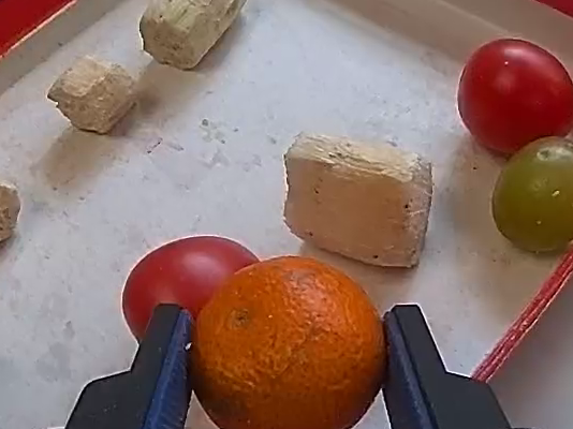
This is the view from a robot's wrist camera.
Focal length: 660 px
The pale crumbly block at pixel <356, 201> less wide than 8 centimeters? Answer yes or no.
yes

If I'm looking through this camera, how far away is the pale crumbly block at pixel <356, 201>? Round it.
15 centimeters

